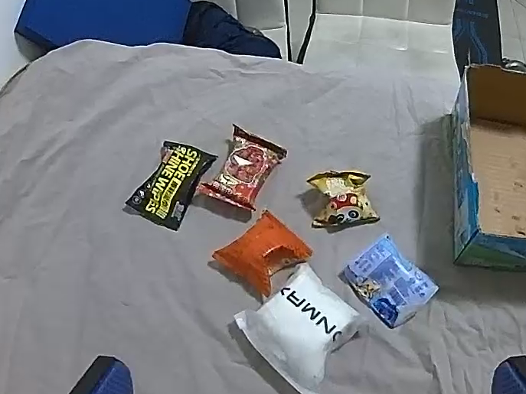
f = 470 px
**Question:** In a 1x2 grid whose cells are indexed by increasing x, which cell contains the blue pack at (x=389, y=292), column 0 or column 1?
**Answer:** Column 1

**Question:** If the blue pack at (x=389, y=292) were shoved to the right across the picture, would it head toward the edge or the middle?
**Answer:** The edge

